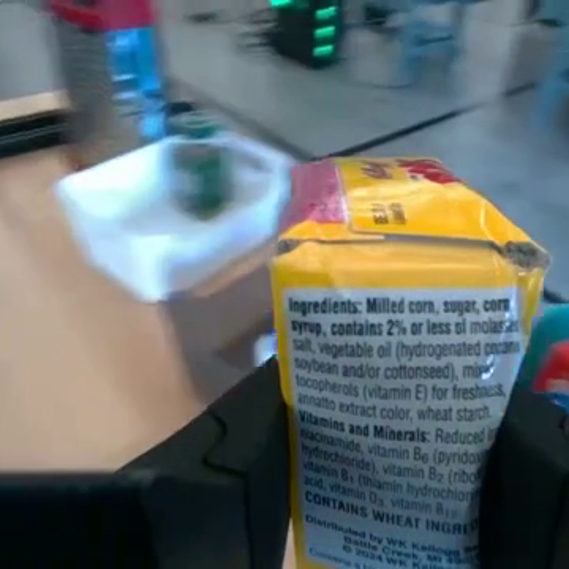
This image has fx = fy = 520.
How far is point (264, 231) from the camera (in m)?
0.55
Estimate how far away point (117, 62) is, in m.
0.56
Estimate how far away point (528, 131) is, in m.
3.00
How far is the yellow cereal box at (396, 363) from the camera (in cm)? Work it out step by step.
Actual size: about 3.5 cm
Opposite edges: (278, 363), (519, 363)
Size in pixels = 519 - 278 = 241 px
Depth = focal length * actual size / size in pixels = 520 * 3.5 / 241 = 7.6 cm
